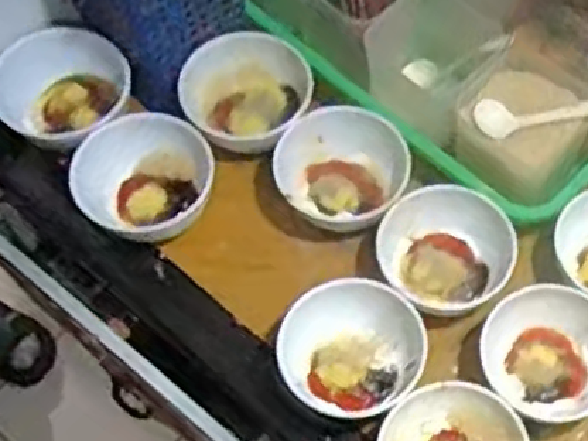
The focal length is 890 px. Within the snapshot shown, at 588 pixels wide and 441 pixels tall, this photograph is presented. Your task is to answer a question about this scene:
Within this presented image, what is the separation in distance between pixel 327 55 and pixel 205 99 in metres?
0.125

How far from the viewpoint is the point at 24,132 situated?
67.1 cm

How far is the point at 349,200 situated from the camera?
657mm

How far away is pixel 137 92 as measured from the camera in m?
0.694

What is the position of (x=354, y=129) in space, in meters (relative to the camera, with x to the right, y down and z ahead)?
(0.048, -0.067, 0.686)

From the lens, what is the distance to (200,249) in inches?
26.64

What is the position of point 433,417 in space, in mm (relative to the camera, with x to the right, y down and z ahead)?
(91, 129, 570)

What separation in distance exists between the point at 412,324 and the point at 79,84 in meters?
0.310

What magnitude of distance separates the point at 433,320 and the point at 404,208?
0.266 feet

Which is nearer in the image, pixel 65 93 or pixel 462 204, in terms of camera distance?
pixel 462 204

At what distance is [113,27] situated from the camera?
684 millimetres

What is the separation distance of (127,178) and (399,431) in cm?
26.7

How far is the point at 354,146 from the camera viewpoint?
691mm

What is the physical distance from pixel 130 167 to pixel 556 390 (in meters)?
0.335

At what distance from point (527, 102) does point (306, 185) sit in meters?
0.172

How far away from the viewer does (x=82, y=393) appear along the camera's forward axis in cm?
155.3

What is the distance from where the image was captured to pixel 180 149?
0.671 m

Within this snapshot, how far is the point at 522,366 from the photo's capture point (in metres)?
0.585

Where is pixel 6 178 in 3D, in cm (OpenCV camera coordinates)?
(-21.0, -2.8, 73.4)
